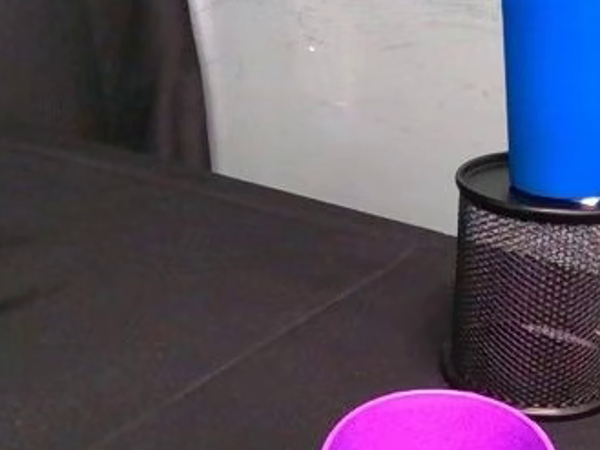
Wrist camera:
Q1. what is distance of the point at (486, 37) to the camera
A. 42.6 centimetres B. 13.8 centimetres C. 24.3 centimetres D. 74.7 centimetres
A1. D

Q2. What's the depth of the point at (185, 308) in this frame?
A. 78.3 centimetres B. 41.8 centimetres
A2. B

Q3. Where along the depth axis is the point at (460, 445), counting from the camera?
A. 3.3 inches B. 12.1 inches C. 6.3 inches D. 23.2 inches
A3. C

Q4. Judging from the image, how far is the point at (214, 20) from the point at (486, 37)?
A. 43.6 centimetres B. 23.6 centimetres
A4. A

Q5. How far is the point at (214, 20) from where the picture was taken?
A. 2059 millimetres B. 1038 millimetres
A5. B

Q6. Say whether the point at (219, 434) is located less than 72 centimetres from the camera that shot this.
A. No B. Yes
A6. B

